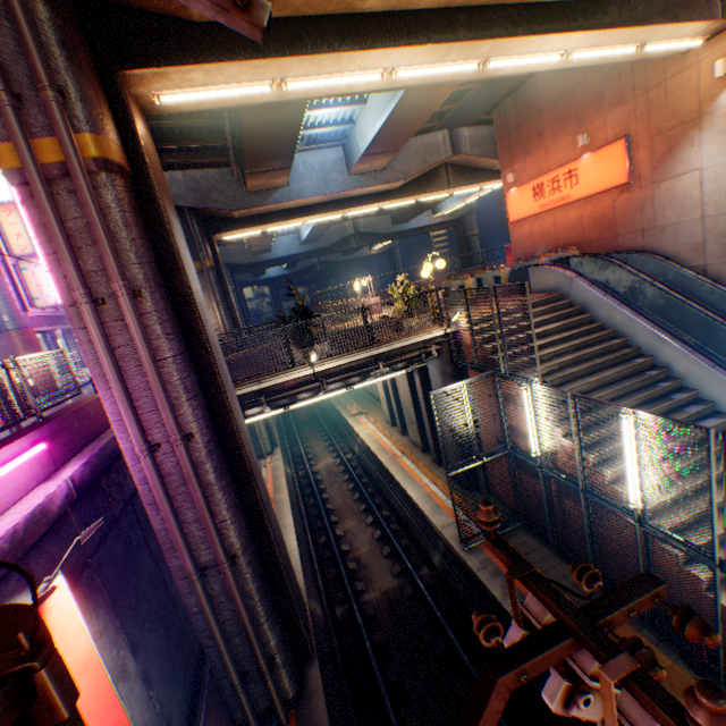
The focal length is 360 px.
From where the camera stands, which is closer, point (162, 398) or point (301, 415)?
point (162, 398)

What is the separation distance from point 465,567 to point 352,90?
12.8 m

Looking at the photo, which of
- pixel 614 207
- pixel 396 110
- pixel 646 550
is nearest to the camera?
pixel 646 550

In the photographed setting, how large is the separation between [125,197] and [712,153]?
15.9m

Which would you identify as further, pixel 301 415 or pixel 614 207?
pixel 301 415

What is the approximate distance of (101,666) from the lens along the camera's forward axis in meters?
4.54

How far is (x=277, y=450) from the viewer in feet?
69.9

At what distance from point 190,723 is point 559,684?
31.0 ft

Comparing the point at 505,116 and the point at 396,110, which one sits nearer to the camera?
the point at 396,110

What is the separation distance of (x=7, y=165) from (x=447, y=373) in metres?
11.2

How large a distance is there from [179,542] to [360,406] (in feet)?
63.4

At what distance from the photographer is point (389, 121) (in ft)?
46.6

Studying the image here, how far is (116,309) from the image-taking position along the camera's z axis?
5852 mm

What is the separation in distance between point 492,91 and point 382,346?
53.6ft

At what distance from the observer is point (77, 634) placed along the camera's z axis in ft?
14.1

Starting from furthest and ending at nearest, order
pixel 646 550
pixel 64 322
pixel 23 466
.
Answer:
pixel 64 322 → pixel 646 550 → pixel 23 466

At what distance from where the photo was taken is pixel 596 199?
1498 cm

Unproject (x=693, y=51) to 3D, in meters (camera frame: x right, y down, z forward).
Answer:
(9.89, -9.31, 10.85)

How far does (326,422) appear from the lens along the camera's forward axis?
27281 millimetres

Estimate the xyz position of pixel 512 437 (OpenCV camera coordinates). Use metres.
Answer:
(4.38, 2.18, 10.66)

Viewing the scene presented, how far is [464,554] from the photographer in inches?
414

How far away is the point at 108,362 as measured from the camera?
5602 millimetres

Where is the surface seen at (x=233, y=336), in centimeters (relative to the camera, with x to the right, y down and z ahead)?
(-702, -144, 1962)
